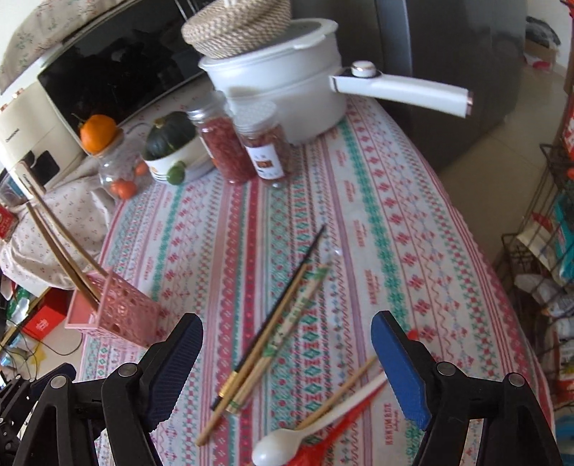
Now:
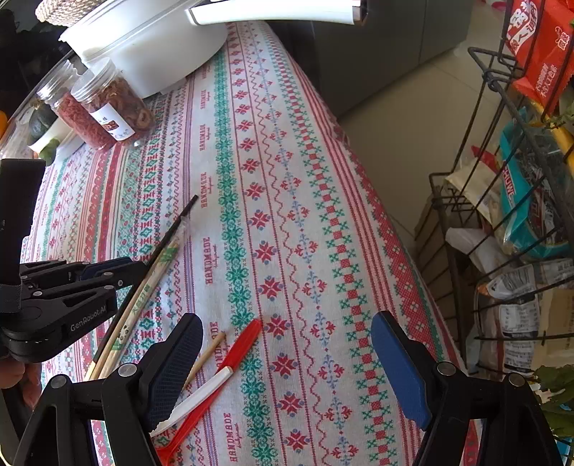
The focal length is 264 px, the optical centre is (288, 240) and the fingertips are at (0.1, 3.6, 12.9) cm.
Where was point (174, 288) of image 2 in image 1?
[341, 307]
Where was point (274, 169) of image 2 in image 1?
[414, 223]
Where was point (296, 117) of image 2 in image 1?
[422, 186]
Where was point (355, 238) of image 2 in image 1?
[474, 274]
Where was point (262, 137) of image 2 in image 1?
[400, 198]
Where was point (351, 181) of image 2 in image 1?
[467, 237]
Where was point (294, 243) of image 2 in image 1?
[435, 277]
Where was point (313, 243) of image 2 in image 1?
[449, 277]
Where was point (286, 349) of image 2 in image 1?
[435, 349]
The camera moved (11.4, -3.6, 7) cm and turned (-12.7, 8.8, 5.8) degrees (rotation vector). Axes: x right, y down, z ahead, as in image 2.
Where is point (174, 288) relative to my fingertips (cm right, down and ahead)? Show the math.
Match in image 1: (341, 307)
Lens distortion: too large to triangulate
Estimated depth ≈ 20.9 cm
Right of the camera ≈ -9.7 cm
Down from the camera ≈ 4.1 cm
Offset = (right, down, depth) - fingertips = (-9.7, 4.1, 20.9) - (0.1, 3.6, 12.9) = (-9.8, 0.5, 8.0) cm
Is that point where the fingertips would close? no
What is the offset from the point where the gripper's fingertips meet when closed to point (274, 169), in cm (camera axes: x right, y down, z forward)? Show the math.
Match in image 1: (414, 223)
Lens distortion: too large to triangulate
Estimated depth ≈ 23.2 cm
Right of the camera ≈ -1.3 cm
Down from the camera ≈ -6.5 cm
Offset = (right, down, depth) - fingertips = (-1.3, -6.5, 23.2) - (0.1, 3.6, 12.9) = (-1.4, -10.1, 10.3) cm
Is that point where the fingertips would close? no
